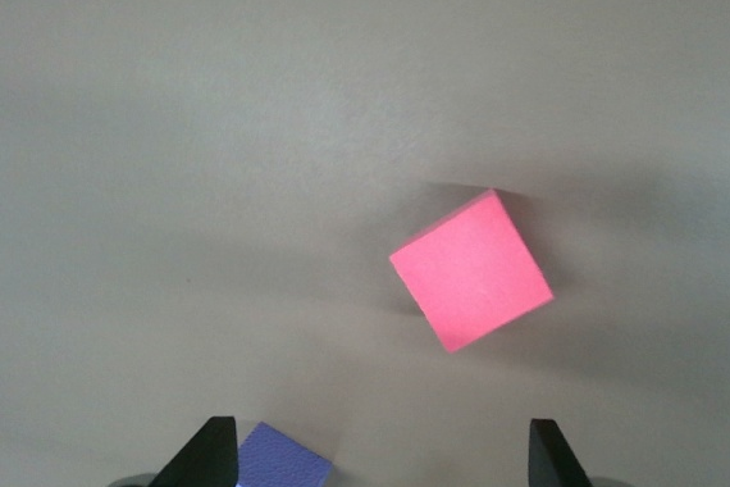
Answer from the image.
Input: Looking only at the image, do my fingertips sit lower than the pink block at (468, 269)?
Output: yes
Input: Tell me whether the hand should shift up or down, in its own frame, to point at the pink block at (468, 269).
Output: up
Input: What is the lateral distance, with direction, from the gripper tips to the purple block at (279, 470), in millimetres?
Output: left: 76 millimetres
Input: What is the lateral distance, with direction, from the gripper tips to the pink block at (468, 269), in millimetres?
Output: right: 37 millimetres
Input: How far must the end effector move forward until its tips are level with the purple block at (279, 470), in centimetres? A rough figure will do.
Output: 15 centimetres
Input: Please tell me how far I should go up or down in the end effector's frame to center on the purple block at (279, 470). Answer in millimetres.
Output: down: 88 millimetres
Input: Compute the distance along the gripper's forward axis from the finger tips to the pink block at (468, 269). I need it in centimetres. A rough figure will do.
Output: 9 centimetres
